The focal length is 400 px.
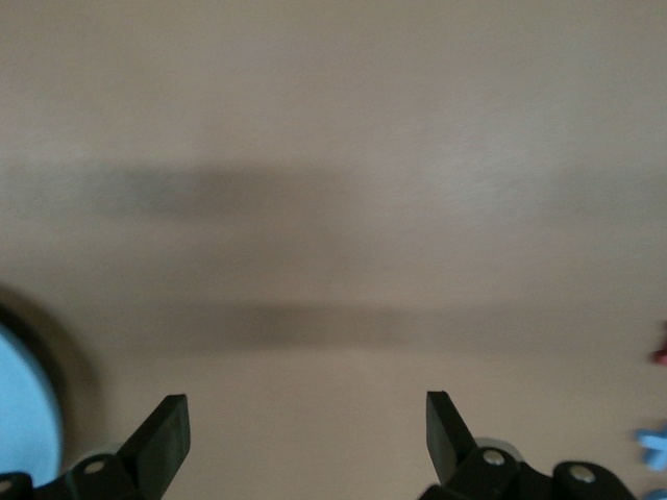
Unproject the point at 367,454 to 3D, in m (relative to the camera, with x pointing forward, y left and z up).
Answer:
(0.276, -0.022, -0.140)

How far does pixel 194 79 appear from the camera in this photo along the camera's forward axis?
0.23 metres

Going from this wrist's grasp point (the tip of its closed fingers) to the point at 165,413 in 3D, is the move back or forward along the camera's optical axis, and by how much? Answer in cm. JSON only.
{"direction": "back", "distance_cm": 3.2}

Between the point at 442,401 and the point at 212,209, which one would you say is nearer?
the point at 442,401

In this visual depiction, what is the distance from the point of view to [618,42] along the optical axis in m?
0.23

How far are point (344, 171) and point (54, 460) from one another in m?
0.26

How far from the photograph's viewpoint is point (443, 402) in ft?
0.45

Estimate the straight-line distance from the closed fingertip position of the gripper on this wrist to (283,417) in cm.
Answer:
12.0

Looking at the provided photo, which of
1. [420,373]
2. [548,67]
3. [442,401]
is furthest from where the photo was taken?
[420,373]

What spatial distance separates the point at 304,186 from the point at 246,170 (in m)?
0.04

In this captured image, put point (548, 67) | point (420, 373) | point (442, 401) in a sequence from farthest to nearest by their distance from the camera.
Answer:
point (420, 373) → point (548, 67) → point (442, 401)

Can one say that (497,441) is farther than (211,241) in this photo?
Yes

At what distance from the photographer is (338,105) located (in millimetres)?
233

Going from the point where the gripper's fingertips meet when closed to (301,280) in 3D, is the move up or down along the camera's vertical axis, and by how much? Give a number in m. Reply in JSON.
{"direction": "up", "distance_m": 0.042}

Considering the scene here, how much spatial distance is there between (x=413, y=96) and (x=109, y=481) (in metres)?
0.22

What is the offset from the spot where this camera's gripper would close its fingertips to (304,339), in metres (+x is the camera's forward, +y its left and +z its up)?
(0.096, 0.009, 0.004)

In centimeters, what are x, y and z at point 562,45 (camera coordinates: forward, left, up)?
(22.8, -13.0, 11.8)

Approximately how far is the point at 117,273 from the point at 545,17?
29.4cm

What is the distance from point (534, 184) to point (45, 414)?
335mm

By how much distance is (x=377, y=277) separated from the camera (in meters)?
0.25

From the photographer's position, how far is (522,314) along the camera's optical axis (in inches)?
10.19

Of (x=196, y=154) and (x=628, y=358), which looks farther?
(x=628, y=358)

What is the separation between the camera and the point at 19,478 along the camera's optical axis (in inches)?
3.87

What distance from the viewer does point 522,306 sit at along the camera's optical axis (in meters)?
0.26

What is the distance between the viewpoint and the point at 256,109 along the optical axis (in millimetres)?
233

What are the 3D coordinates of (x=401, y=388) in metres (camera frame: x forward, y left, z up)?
(0.267, -0.044, -0.090)

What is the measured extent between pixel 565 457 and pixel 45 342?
0.36 m
